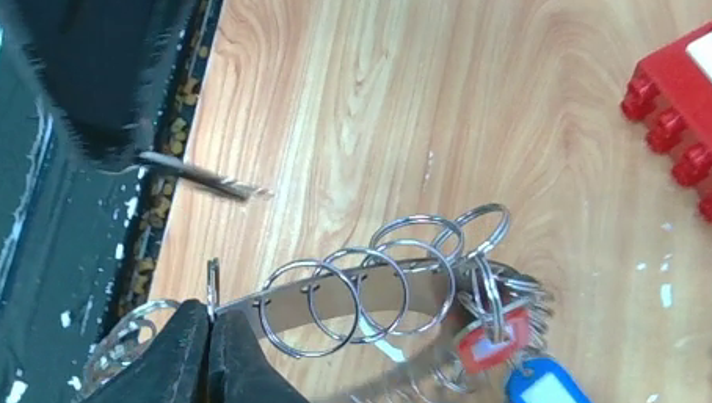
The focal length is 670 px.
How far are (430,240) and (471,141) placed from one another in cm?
4.6

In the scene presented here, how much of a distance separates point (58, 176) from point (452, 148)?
200 millimetres

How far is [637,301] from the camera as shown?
270 mm

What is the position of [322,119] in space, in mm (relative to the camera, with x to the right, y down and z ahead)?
(-17, -38, 318)

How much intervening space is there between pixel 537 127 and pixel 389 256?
8.1 cm

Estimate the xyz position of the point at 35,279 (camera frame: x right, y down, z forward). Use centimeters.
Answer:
(-16.3, 3.9, 31.9)

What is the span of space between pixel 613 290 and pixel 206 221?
0.569 feet

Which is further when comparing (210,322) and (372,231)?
(372,231)

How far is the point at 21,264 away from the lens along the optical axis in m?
0.32

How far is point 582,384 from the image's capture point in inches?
10.37

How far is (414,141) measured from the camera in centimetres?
30.6

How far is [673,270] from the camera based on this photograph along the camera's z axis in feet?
0.89

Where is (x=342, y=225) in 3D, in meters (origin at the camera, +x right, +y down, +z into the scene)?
(-0.007, 0.011, 0.300)

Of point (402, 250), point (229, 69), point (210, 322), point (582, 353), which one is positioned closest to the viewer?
point (210, 322)

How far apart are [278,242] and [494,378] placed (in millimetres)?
107

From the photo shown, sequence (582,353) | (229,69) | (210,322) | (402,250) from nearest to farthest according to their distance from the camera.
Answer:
(210,322), (582,353), (402,250), (229,69)

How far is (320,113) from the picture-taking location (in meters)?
0.32

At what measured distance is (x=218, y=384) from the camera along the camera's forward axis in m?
0.10

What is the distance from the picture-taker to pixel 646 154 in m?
0.29

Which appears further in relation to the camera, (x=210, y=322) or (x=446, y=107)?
(x=446, y=107)

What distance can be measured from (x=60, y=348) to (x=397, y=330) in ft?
0.54

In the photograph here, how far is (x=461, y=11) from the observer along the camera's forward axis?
322mm

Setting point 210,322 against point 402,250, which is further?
point 402,250
